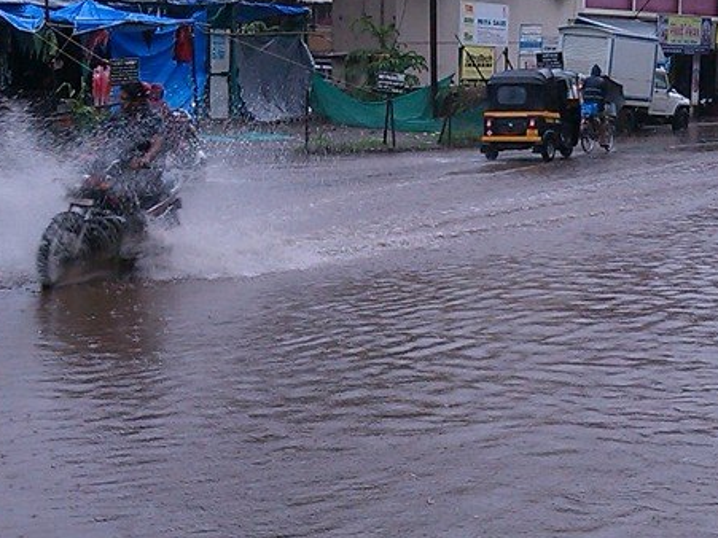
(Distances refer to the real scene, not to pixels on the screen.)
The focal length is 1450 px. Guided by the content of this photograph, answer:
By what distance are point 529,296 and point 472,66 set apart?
31880mm

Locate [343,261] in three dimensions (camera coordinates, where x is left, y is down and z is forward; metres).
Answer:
(0.16, -0.07, 14.45)

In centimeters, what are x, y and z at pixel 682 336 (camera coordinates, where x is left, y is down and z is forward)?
(-235, 49, 1055)

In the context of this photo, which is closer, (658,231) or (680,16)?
(658,231)

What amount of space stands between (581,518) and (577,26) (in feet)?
114

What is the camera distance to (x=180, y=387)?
29.2ft

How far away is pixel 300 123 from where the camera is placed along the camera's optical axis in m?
36.5

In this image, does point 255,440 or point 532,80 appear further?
point 532,80

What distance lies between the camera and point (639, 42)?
131ft

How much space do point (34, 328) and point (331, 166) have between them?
16.5 m

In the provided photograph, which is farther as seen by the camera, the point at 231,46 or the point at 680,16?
the point at 680,16

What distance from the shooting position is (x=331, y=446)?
24.8 feet

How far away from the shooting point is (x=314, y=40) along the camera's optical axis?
196ft

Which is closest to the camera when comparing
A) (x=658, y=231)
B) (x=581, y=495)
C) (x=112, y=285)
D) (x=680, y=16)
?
(x=581, y=495)

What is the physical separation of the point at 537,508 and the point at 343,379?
2831mm

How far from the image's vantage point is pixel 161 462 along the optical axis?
7.24m

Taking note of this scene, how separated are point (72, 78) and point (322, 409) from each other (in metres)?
23.8

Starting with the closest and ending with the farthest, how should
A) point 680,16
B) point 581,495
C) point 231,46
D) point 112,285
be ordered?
point 581,495, point 112,285, point 231,46, point 680,16

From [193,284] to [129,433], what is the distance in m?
5.18

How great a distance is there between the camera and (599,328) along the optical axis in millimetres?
10890

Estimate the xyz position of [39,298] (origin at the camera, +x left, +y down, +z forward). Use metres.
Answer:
(2.65, 0.24, 11.99)

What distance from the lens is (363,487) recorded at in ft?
22.3

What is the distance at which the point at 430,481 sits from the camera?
6.88 meters
